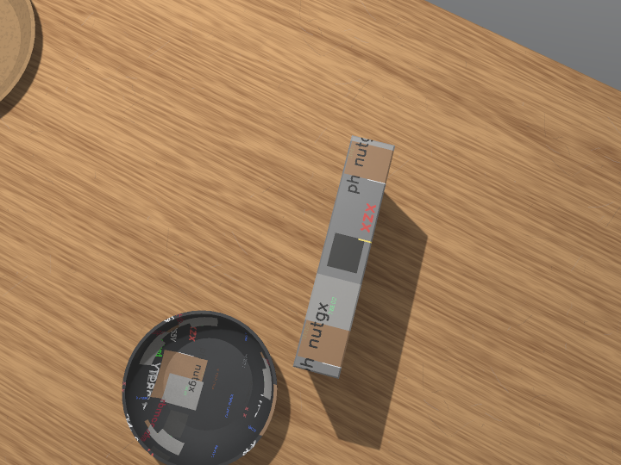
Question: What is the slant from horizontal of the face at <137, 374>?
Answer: 63 degrees

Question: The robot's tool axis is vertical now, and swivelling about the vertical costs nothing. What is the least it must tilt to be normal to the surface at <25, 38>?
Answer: 35 degrees

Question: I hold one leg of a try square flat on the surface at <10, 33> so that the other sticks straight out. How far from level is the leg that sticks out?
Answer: 90 degrees

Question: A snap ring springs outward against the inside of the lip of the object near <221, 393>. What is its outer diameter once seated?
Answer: 9.0 cm

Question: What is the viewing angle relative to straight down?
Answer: 9 degrees

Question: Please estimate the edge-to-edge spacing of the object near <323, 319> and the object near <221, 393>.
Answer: 1.5 cm

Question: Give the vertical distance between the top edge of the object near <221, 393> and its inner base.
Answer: 2.5 cm

